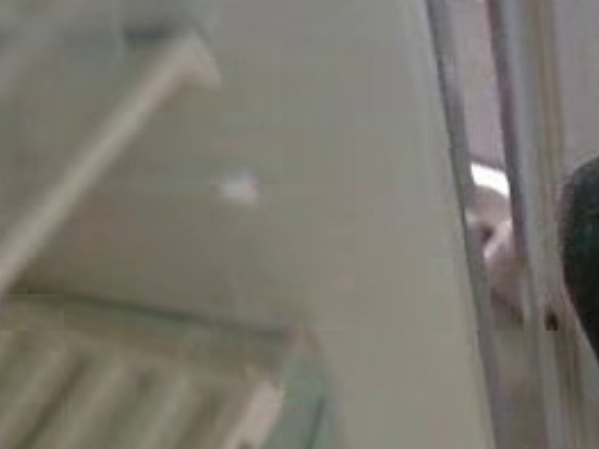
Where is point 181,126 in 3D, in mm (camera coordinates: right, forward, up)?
(-47, 364, 39)

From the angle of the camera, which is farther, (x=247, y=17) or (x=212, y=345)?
(x=212, y=345)

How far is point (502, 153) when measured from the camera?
1.090ft

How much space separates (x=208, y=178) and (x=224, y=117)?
0.115 ft

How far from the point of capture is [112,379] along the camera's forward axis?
42.8 cm

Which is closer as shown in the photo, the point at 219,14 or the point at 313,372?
the point at 219,14

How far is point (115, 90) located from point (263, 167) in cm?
6.6

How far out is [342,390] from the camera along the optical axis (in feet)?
1.494

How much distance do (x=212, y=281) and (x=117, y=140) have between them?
0.106 m

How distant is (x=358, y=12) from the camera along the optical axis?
308 millimetres

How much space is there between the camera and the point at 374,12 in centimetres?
30.7

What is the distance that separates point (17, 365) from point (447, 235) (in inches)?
8.48

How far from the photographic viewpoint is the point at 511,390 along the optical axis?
1.388 feet

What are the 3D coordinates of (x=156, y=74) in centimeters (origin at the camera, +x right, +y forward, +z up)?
(-5.3, 33.8, 5.6)

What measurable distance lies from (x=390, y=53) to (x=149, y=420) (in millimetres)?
195

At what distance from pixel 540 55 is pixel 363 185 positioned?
0.296ft

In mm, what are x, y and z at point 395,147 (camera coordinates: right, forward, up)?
(34, 345, 29)

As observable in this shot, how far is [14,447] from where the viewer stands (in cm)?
40.7

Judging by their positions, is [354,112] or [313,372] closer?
[354,112]

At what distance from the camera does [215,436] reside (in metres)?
0.400

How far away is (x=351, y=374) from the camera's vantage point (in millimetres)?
446
